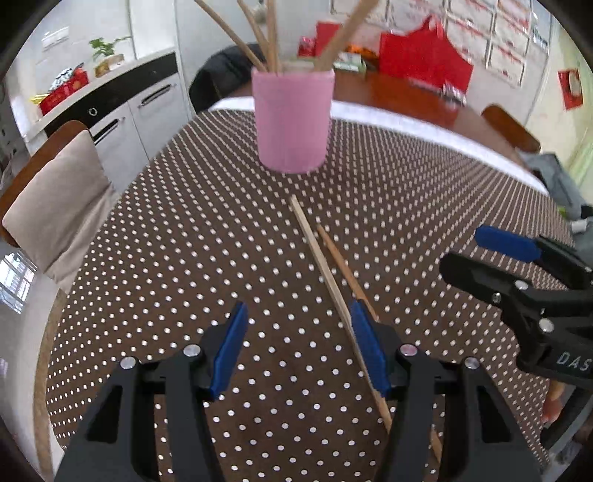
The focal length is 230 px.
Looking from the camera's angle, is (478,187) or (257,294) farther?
(478,187)

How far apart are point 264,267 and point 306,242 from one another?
0.041m

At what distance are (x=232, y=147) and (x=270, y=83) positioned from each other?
124 millimetres

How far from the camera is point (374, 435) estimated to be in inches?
4.10

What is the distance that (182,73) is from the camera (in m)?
0.932

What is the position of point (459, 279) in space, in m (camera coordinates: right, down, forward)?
(0.085, 0.017, 0.099)

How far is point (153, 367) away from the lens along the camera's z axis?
6.6cm

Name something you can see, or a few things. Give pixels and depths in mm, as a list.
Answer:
- paler chopstick (319,256): 174 mm
- pink cup (293,119): 189 mm
- darker chopstick (341,260): 174 mm
- dotted mat (185,230): 189 mm

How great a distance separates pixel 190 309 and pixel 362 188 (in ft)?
0.660

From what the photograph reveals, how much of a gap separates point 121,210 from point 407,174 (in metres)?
0.348

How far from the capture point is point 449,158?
11.47 inches

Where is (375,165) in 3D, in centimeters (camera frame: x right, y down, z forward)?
(9.5, -10.2, 25.8)

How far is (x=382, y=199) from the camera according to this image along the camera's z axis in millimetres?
221

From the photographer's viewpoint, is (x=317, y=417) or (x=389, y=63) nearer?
(x=317, y=417)

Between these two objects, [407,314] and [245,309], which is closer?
[245,309]

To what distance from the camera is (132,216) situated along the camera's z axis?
198mm

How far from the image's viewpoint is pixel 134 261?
169mm

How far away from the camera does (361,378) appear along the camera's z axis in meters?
0.128
